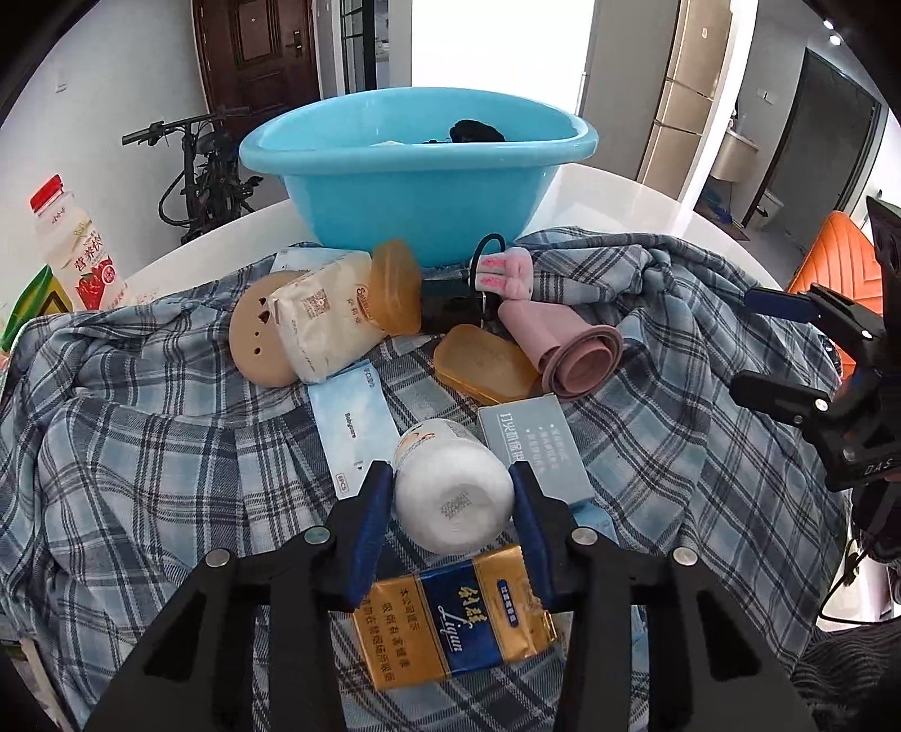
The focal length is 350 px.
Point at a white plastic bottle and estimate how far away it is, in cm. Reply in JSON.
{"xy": [454, 496], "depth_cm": 10.0}
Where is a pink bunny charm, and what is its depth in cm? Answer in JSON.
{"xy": [507, 273], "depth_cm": 21.0}
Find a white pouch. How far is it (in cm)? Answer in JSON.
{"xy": [320, 327], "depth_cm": 17.6}
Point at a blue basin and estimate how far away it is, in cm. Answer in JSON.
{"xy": [416, 186], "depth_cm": 17.9}
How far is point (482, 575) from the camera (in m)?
0.14
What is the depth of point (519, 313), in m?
0.21
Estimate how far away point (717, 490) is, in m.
0.17
